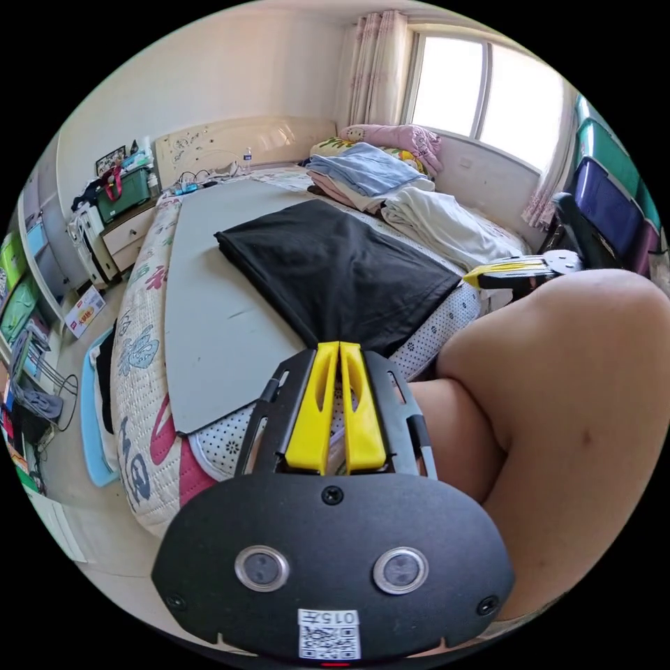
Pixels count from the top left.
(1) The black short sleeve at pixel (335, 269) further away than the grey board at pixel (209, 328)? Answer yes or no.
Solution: Yes
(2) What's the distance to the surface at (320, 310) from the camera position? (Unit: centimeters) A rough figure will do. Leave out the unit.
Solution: 25
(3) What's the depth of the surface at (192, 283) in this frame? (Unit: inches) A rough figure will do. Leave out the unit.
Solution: 11
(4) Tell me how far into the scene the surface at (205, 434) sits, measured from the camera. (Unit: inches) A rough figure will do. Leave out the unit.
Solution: 6
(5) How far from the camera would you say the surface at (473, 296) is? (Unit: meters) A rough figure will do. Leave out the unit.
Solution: 0.37
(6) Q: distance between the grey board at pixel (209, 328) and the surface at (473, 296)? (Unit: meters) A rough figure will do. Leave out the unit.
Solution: 0.50
